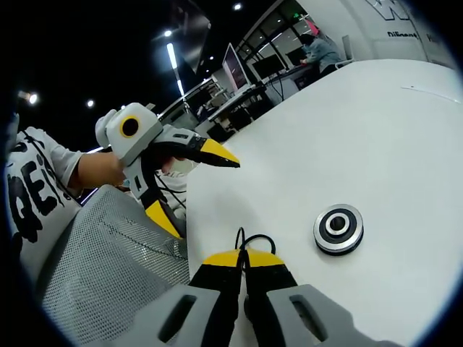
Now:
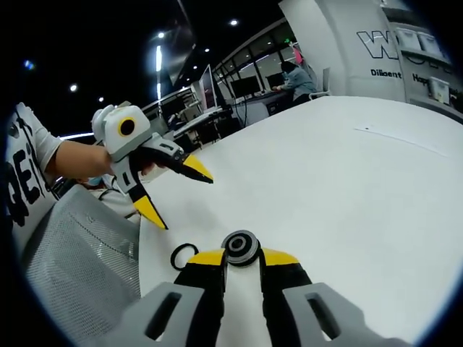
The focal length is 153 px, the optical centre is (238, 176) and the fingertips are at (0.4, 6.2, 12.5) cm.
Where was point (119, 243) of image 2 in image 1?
[161, 243]
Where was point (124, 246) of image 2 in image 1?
[167, 246]
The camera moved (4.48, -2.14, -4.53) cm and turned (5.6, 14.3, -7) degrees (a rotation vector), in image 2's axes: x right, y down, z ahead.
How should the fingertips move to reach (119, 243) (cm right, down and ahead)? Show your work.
Same point in image 1: (161, 243)
Lens distortion: too large to triangulate
Depth ~ 21.0 cm
Right of the camera ~ -23.4 cm
Down from the camera ~ 13.1 cm
Offset = (right, down, depth) - fingertips = (-23.4, 13.1, 21.0) - (0.4, 6.2, 12.5) = (-23.8, 6.9, 8.5) cm
Between the fingers? no
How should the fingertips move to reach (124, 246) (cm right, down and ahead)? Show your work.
Same point in image 1: (167, 246)
Lens distortion: too large to triangulate
Depth ~ 21.4 cm
Right of the camera ~ -22.4 cm
Down from the camera ~ 13.8 cm
Offset = (right, down, depth) - fingertips = (-22.4, 13.8, 21.4) - (0.4, 6.2, 12.5) = (-22.8, 7.6, 8.9) cm
Between the fingers? no
